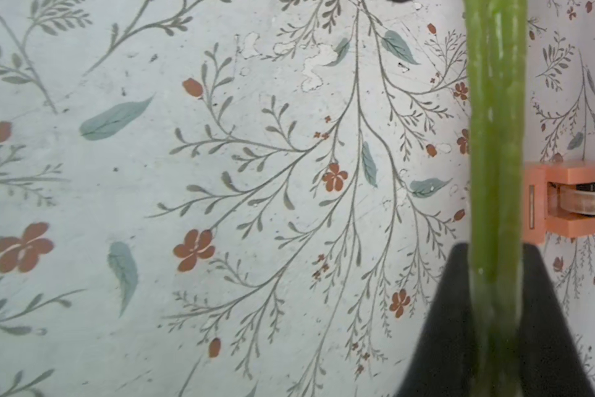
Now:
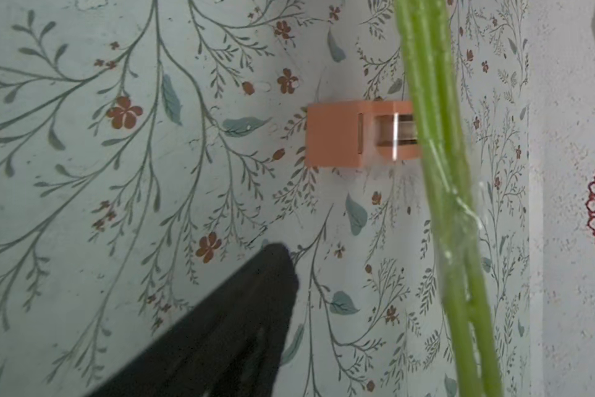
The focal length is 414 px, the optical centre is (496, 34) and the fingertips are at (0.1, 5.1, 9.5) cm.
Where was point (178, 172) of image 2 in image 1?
[375, 230]
